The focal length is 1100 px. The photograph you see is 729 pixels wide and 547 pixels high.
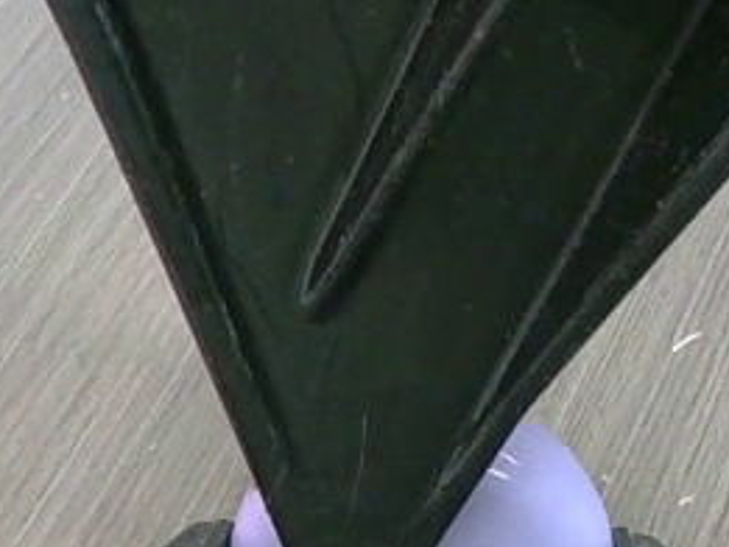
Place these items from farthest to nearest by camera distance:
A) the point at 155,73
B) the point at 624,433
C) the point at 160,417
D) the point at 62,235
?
the point at 62,235, the point at 160,417, the point at 624,433, the point at 155,73

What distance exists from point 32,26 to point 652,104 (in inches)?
16.21

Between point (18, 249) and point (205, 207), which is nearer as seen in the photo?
point (205, 207)

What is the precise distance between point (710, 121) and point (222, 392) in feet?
0.16

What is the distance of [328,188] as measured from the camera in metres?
0.10

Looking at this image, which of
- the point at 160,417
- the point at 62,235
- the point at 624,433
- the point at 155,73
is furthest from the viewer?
the point at 62,235

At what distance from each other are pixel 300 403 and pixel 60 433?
0.25 m

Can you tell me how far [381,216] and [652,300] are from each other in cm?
22.9

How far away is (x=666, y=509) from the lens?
10.68 inches

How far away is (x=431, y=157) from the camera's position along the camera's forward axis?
0.10 meters

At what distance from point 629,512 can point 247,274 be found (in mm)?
202

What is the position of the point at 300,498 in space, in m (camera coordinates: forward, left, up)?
(0.107, 0.006, -0.022)

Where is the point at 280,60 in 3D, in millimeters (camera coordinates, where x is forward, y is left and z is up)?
(91, 7, 17)

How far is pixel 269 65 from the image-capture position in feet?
0.30

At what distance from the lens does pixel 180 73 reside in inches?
3.54

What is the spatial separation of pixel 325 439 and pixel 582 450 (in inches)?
7.68

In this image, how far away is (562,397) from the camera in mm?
299

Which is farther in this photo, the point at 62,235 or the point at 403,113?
the point at 62,235

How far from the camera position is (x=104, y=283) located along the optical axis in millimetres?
372

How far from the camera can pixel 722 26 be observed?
91 millimetres

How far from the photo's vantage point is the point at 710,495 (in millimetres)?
271

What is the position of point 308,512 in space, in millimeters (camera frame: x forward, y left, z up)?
(108, 6, -24)

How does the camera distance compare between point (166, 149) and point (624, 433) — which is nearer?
point (166, 149)
